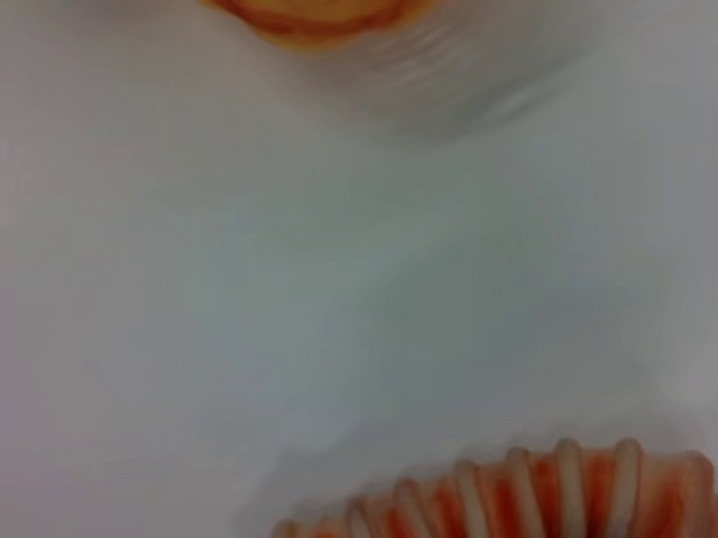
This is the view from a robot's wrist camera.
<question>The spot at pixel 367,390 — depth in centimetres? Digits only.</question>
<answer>21.3</answer>
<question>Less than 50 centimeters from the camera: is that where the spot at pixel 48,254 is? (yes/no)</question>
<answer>yes</answer>
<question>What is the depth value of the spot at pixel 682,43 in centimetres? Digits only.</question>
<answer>23.2</answer>
